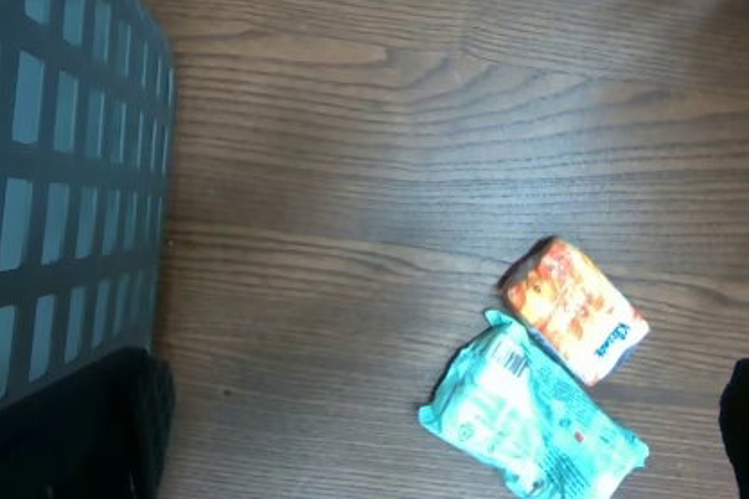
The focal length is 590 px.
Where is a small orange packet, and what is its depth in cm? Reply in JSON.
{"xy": [561, 295], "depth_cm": 33.8}
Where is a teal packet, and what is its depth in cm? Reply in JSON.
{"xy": [514, 411], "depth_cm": 33.6}
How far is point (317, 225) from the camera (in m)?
0.356
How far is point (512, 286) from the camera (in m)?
0.343
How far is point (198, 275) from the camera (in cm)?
34.8
